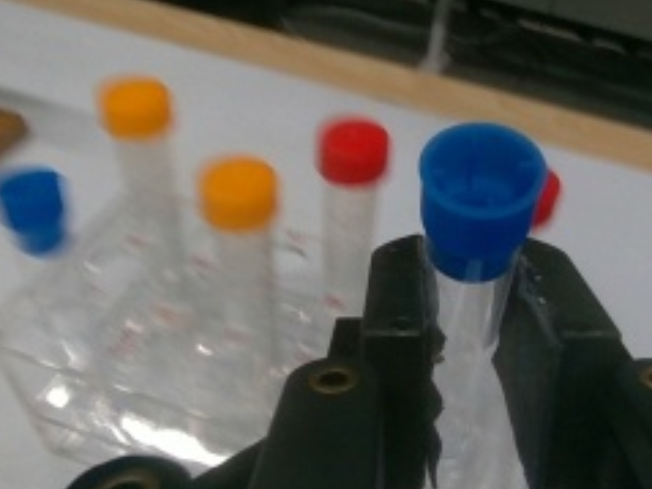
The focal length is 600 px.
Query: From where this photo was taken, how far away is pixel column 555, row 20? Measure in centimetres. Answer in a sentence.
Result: Measured from the camera, pixel column 555, row 20 is 197.6 cm away.
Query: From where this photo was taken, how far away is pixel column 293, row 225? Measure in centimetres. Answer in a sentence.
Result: Measured from the camera, pixel column 293, row 225 is 33.0 cm away.
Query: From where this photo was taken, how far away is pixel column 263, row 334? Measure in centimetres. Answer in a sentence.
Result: Measured from the camera, pixel column 263, row 334 is 18.6 cm away.
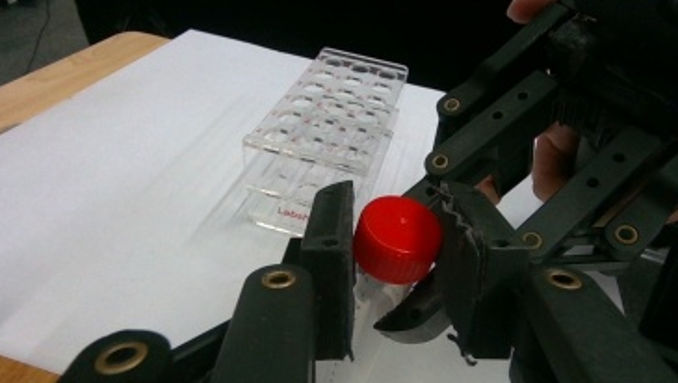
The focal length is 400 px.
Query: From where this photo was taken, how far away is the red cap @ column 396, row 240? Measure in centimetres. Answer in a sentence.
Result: Measured from the camera, the red cap @ column 396, row 240 is 10.0 cm away.
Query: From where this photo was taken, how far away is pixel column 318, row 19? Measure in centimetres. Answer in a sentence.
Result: Measured from the camera, pixel column 318, row 19 is 103.1 cm away.
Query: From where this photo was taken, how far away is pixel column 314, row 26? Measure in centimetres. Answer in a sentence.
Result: Measured from the camera, pixel column 314, row 26 is 104.8 cm away.
